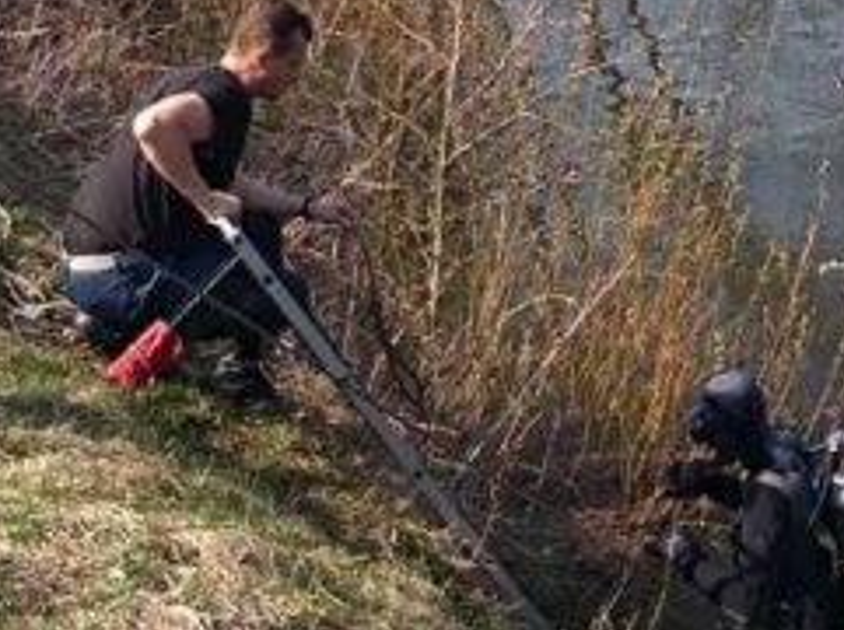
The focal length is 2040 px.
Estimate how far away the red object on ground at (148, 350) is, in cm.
562.9
